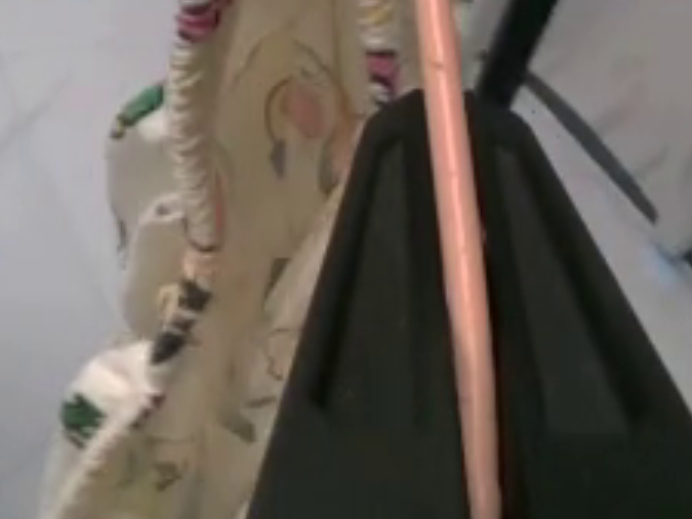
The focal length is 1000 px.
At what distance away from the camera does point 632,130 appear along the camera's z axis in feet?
5.650

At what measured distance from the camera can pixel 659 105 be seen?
1.653 m

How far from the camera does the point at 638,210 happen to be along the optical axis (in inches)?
67.43

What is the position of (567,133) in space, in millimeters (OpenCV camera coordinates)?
(405, -232, 1804)

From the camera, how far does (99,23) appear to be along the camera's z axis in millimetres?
1743

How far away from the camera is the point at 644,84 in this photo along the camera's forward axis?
66.36 inches

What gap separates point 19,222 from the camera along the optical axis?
55.12 inches

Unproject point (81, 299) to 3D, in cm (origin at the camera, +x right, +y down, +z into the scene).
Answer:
(-35.6, 5.2, 135.4)

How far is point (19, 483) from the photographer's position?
1.162 metres

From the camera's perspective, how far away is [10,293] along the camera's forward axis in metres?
1.318

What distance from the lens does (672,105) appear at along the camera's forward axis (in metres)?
1.629
